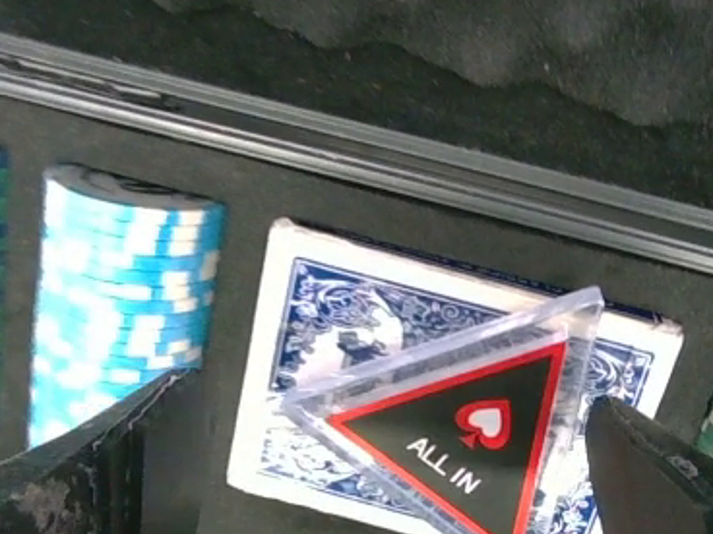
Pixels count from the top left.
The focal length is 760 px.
Input: In this picture, how far from the camera is the point at column 177, row 291?
A: 0.086 m B: 0.044 m C: 0.168 m D: 0.328 m
Output: C
Input: Which of the two, the point at column 355, row 53 or the point at column 620, row 519, is further from the camera?
A: the point at column 355, row 53 B: the point at column 620, row 519
Output: A
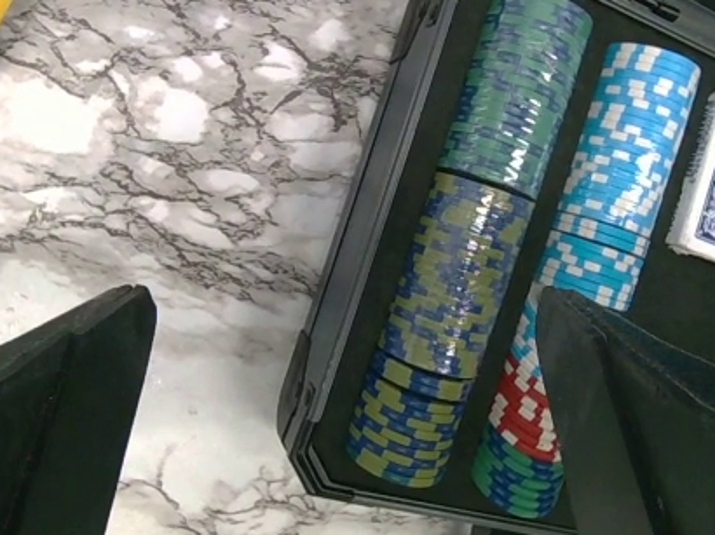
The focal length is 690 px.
Input: In this picture, how far from the camera is the point at column 42, row 112?
A: 0.492 m B: 0.249 m
Output: B
Input: Which of the two, the point at column 550, row 433 or the point at column 136, row 366, is further from the camera?
A: the point at column 136, row 366 B: the point at column 550, row 433
Output: B
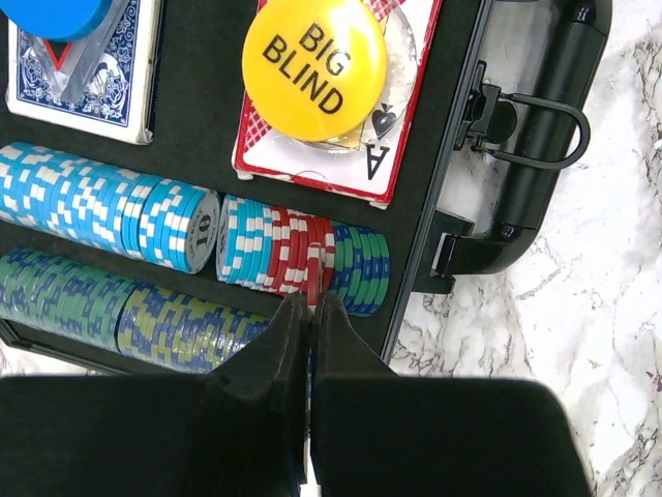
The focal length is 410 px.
Input: In this picture, how far from the camera is the point at column 20, row 261?
A: 0.193 m B: 0.093 m C: 0.277 m D: 0.134 m
Output: A
Input: Which of the two, the point at column 269, row 214 or the point at column 119, row 359, is further from the camera?
A: the point at column 119, row 359 B: the point at column 269, row 214
Output: A
